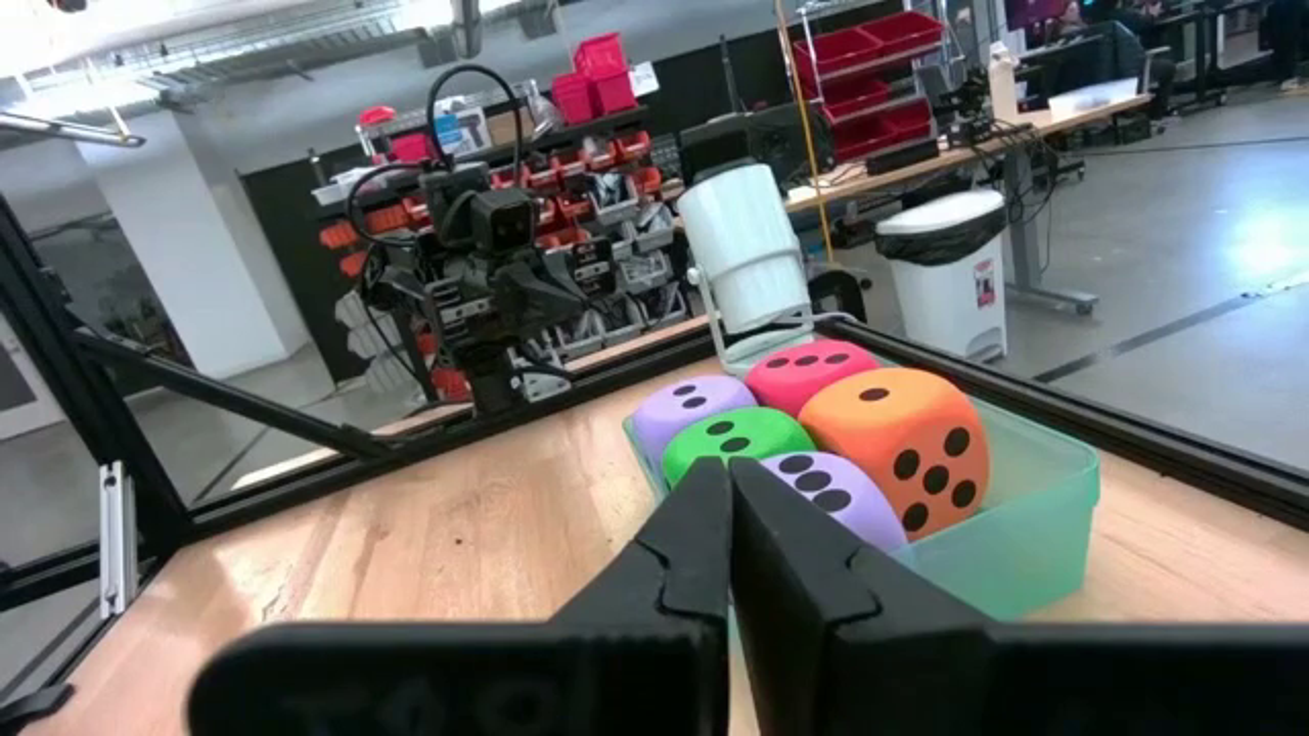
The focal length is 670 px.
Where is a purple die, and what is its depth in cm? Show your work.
Location: (821, 473)
Endpoints: (796, 454), (904, 538)
Span in the image = sqrt((904 - 796)^2 + (538 - 454)^2) = 137 px
True span ≈ 5.9 cm
Depth = focal length * true span / span in the image = 670 * 5.9 / 137 = 28.9 cm
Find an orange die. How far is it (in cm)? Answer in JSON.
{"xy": [892, 418], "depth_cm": 34.4}
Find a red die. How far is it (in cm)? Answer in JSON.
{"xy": [802, 369], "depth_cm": 44.0}
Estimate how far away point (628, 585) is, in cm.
6.5
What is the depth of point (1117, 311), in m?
2.41
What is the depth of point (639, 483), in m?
0.54
